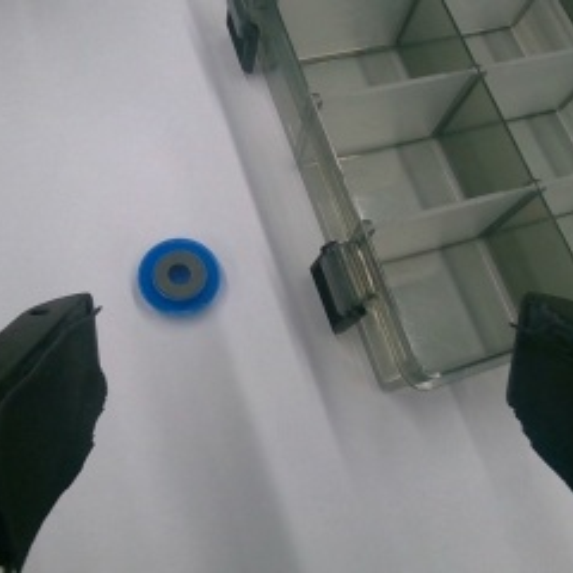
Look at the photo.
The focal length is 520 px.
[INFO] the blue disc breadth: 2.8 centimeters
